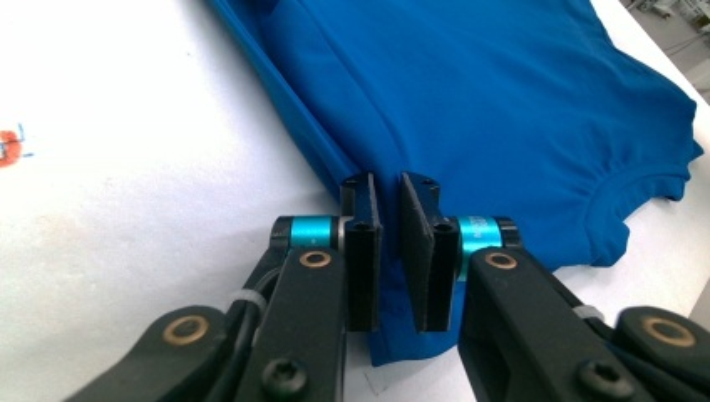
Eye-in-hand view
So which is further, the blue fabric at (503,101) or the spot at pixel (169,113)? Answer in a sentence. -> The blue fabric at (503,101) is farther.
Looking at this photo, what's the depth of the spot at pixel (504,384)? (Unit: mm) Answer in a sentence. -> It's 62 mm away.
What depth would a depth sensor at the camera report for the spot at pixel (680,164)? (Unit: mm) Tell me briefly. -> Depth: 251 mm.
